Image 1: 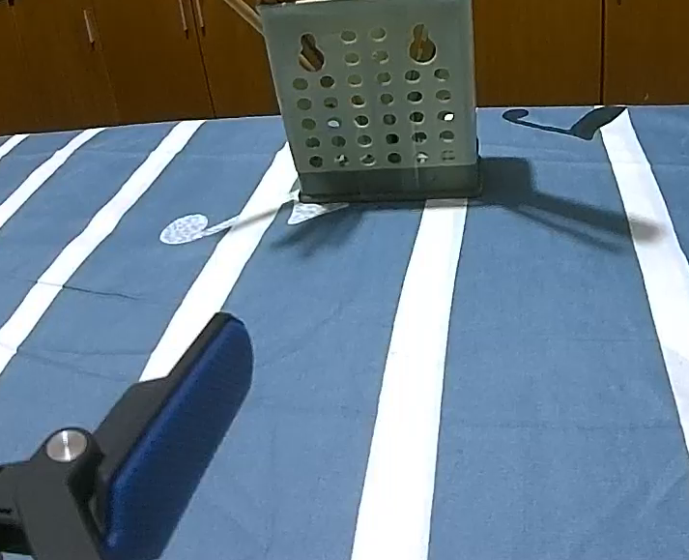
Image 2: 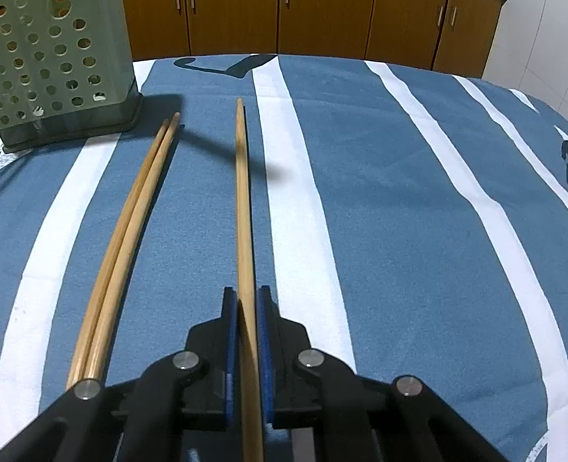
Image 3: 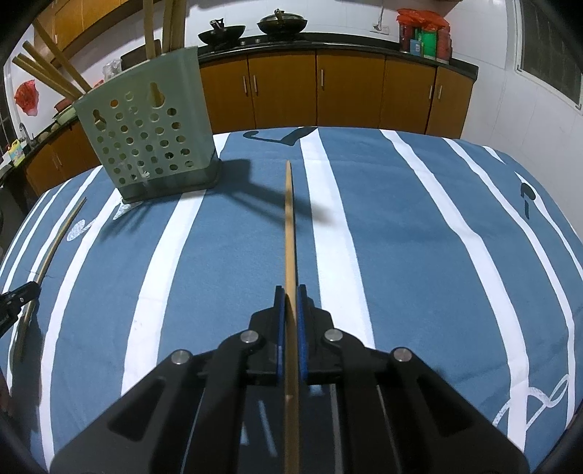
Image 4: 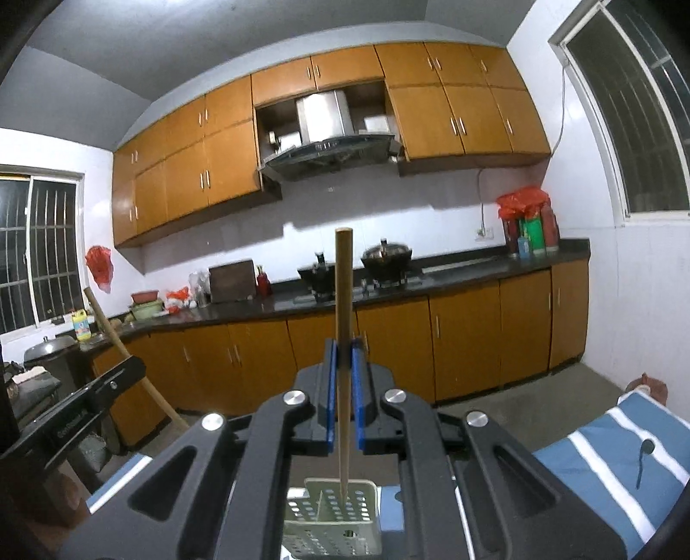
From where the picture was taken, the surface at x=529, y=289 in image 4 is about 48.9 inches away.
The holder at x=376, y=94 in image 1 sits 14.2 inches from the camera.
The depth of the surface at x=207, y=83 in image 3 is 40.1 inches.
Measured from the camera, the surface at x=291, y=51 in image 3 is 36.1 inches away.
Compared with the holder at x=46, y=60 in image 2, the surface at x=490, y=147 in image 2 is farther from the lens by 3.9 inches.
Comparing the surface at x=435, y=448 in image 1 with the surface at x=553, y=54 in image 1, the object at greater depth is the surface at x=553, y=54 in image 1.
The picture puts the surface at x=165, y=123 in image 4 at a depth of 61.2 inches.
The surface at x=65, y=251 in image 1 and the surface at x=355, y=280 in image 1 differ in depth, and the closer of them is the surface at x=355, y=280 in image 1.
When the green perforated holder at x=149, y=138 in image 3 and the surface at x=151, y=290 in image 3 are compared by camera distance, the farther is the green perforated holder at x=149, y=138 in image 3.
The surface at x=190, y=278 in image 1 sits 14.9 inches from the camera.
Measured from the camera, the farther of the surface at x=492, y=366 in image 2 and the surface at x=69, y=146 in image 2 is the surface at x=69, y=146 in image 2.
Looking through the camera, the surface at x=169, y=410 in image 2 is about 2.4 inches away.
